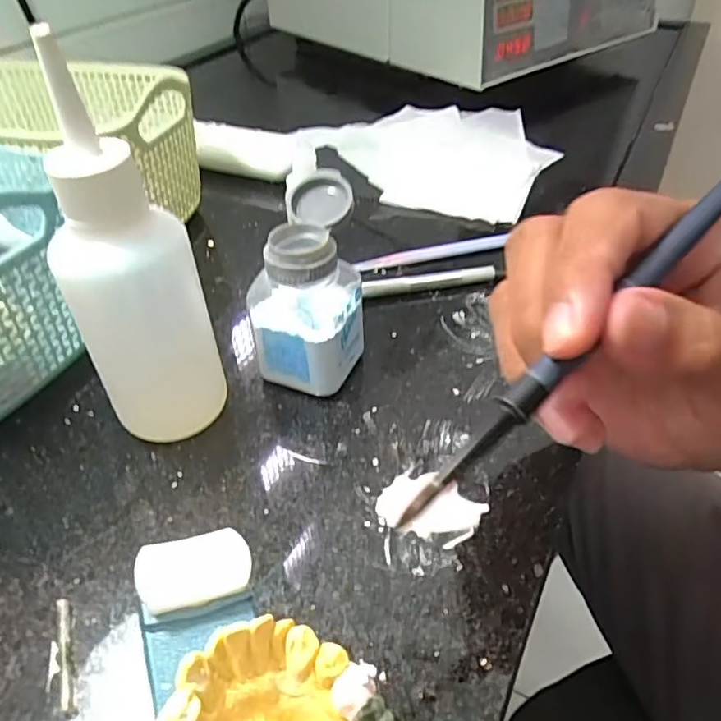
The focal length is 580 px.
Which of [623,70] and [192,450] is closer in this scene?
[192,450]

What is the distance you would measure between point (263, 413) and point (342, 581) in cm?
8.6

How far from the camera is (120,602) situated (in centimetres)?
19.3

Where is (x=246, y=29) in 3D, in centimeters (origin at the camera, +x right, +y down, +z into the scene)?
(-16.4, -47.6, 83.1)

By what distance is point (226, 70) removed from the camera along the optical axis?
31.82 inches

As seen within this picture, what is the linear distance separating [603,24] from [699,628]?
620 millimetres

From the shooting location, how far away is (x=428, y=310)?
31.0 centimetres

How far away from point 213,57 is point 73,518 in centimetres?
75.8

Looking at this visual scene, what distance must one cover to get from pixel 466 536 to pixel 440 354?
99 mm

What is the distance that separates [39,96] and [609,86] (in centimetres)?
62.9

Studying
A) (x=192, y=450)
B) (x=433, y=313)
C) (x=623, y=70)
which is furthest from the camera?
(x=623, y=70)

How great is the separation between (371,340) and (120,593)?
157 millimetres

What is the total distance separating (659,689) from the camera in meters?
0.450

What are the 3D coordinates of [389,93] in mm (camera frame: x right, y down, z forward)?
(34, -309, 668)

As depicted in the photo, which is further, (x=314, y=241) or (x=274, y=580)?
(x=314, y=241)

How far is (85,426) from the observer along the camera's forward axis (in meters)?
0.252

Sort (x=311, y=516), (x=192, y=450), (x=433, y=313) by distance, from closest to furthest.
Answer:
(x=311, y=516)
(x=192, y=450)
(x=433, y=313)

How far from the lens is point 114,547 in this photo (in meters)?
0.208

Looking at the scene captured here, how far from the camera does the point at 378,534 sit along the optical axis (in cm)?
21.0

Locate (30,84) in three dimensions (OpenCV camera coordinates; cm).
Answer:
(-22.2, -18.6, 38.8)

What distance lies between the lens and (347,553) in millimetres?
205

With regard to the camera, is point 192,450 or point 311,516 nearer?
point 311,516

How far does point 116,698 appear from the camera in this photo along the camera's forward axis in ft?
0.563
